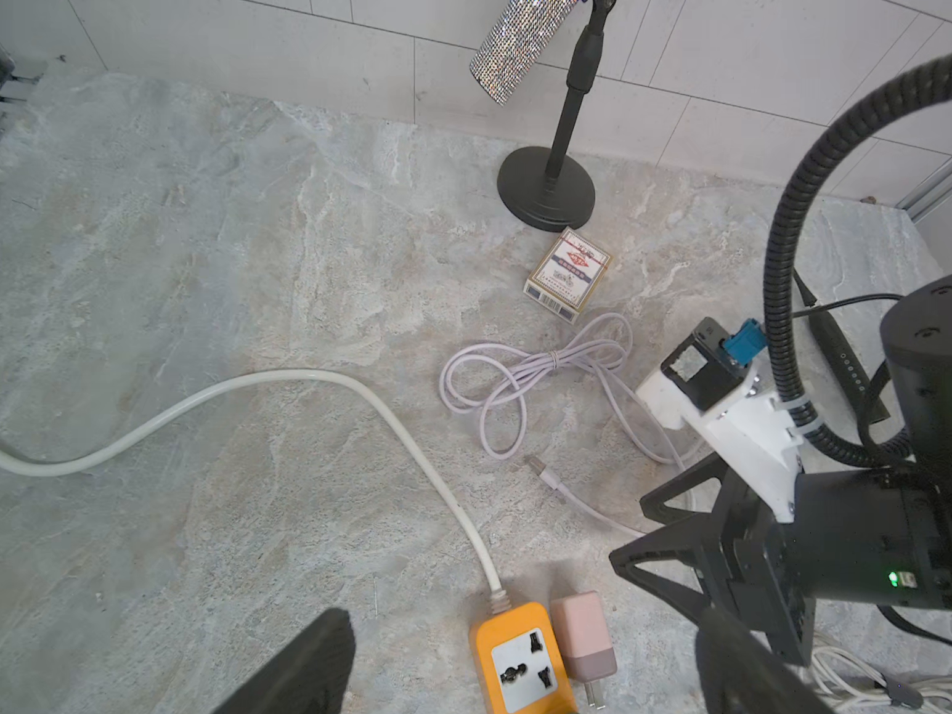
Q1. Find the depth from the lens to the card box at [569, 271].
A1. The camera depth at the card box at [569, 271] is 40cm.

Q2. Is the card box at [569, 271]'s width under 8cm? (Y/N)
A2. Y.

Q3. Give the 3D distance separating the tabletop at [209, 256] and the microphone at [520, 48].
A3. A string stretched from the tabletop at [209, 256] to the microphone at [520, 48] would measure 29cm.

